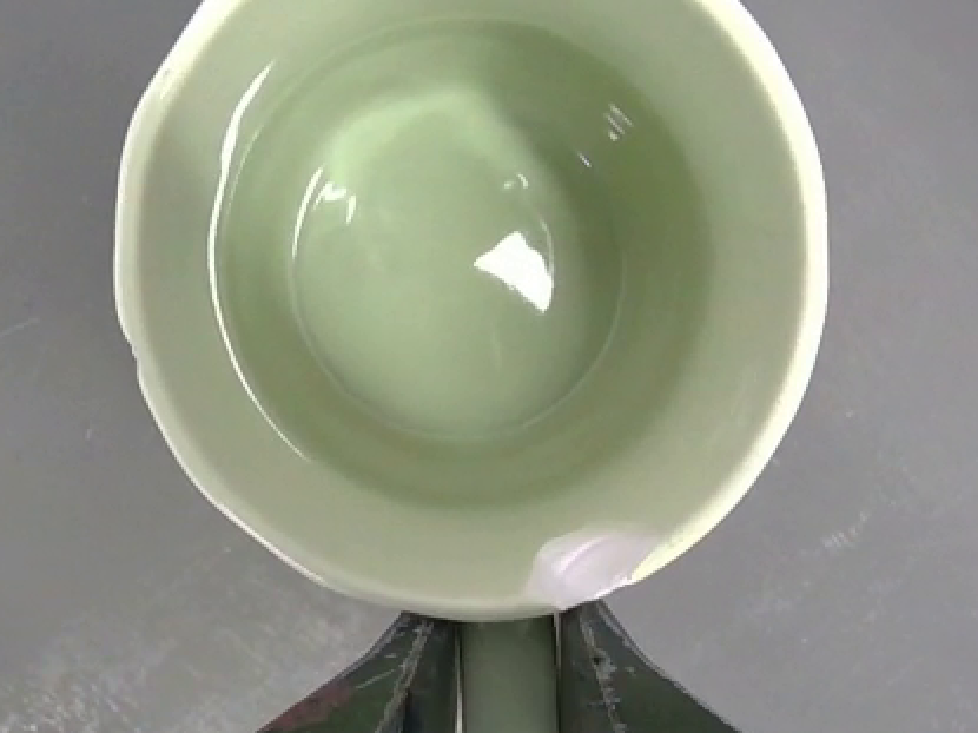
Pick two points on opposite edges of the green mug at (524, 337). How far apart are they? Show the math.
Physical span ≈ 8.6 cm
Edge pixels: (147, 89), (748, 485)
Span in the image = √((748 - 147)² + (485 - 89)²) = 720 px
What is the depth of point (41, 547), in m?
0.201
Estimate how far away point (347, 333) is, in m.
0.152
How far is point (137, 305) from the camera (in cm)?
11.0
